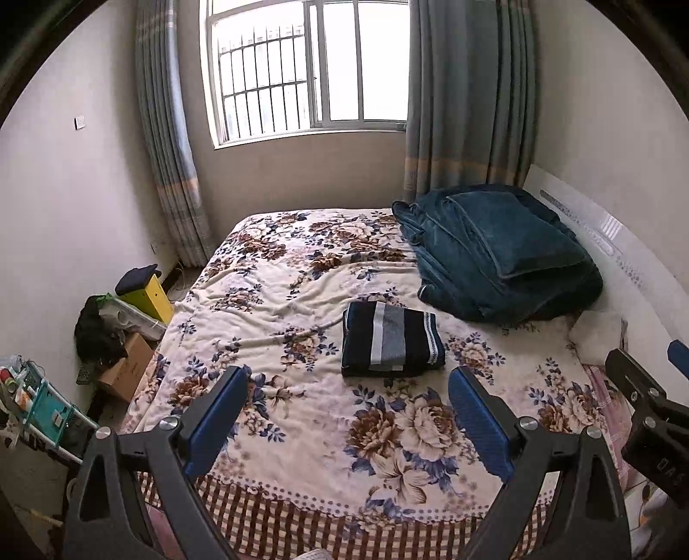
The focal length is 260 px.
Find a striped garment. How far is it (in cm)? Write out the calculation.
Location: (386, 339)
Opposite edges: (343, 338), (441, 340)
Size in the image = sqrt((441 - 343)^2 + (340 - 338)^2) = 98 px
True size ≈ 27.8 cm
Distance from the camera = focal length * true size / size in the image = 260 * 27.8 / 98 = 73.8 cm
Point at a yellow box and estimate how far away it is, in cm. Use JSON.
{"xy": [151, 300], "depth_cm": 126.0}
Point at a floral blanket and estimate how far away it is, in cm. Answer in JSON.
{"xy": [362, 467], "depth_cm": 49.7}
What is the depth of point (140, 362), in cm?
111.3
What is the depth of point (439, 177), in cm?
144.0
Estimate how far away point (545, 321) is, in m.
0.812
